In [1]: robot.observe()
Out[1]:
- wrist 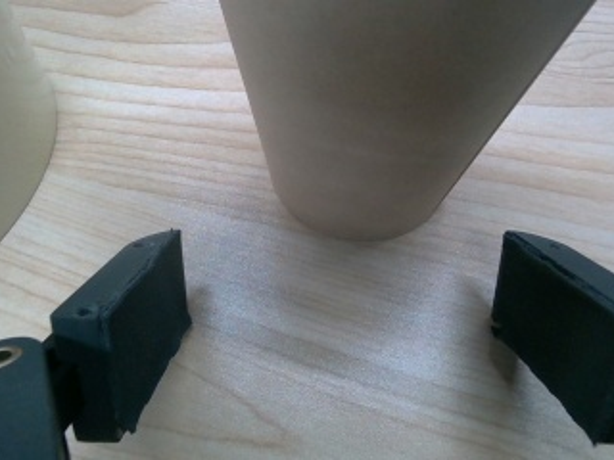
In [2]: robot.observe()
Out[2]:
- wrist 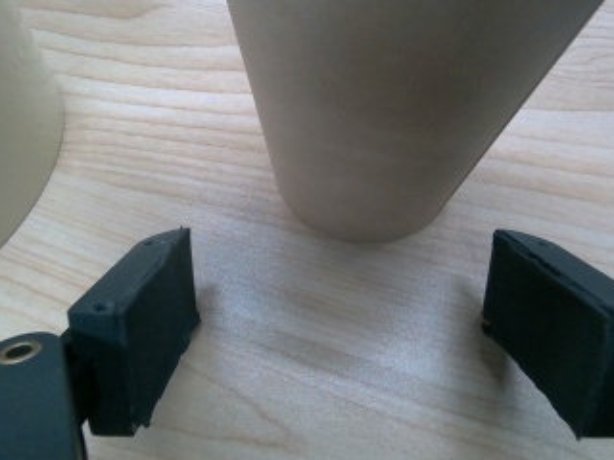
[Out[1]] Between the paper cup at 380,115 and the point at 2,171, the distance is 10.0 cm.
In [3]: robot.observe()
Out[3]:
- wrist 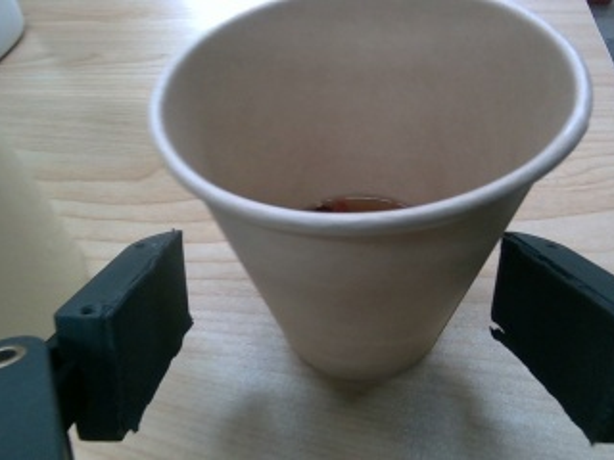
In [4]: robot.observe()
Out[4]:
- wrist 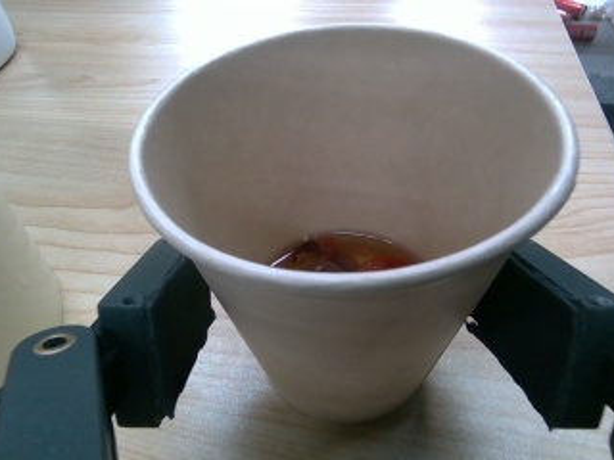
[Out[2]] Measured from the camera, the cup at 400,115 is 5.7 cm away.
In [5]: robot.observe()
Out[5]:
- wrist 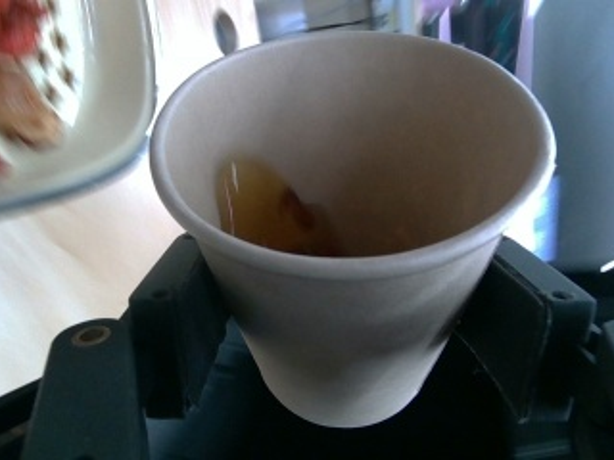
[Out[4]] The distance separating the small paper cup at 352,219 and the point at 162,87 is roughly 18.7 cm.
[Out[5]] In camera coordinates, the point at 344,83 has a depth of 9.1 cm.
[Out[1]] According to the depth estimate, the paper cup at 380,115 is 6.5 cm from the camera.
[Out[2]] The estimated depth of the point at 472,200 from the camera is 12.1 cm.
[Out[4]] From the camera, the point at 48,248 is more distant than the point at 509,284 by 9.0 cm.
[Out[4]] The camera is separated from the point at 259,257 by 10.7 cm.
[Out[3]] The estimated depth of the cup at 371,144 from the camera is 11.0 cm.
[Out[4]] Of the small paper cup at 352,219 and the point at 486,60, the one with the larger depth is the small paper cup at 352,219.
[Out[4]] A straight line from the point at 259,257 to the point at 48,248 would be 11.1 cm long.
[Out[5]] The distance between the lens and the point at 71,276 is 27.1 cm.
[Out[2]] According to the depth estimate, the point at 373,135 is 6.2 cm from the camera.
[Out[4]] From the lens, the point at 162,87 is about 25.1 cm away.
